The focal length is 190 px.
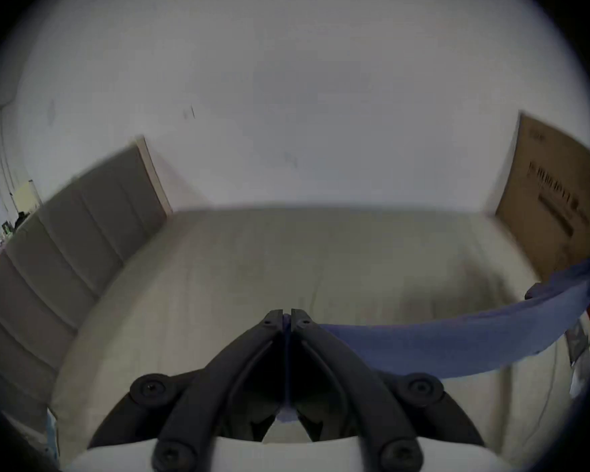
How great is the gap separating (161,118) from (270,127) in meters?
0.42

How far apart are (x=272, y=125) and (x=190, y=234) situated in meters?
0.43

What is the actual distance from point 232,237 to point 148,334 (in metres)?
0.33

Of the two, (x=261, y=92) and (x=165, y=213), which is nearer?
(x=261, y=92)

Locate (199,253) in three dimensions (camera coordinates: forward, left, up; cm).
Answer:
(47.2, 25.7, -4.9)

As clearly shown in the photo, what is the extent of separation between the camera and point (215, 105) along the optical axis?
1.552 ft

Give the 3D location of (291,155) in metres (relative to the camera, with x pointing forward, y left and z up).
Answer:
(0.568, 0.008, 0.256)

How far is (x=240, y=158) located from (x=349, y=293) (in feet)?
1.74

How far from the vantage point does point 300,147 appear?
549 millimetres

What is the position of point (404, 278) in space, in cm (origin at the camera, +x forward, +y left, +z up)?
(36.2, -23.6, -9.1)

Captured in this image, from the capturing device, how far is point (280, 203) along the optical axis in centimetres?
63.9

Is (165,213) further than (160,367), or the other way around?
(165,213)

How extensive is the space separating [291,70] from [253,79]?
4.37 inches

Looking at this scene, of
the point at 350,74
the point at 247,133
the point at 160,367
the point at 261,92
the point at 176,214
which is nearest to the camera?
the point at 160,367

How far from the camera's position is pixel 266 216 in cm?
58.0

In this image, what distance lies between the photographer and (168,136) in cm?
54.6

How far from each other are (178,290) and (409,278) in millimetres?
518

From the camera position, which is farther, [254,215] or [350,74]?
[254,215]

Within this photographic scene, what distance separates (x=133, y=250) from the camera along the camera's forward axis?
0.51 metres

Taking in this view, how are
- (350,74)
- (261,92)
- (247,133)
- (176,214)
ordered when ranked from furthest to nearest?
(176,214)
(247,133)
(261,92)
(350,74)

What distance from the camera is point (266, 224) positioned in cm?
55.0

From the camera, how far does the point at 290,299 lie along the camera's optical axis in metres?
0.35

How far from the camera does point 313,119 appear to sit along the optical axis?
1.596 ft
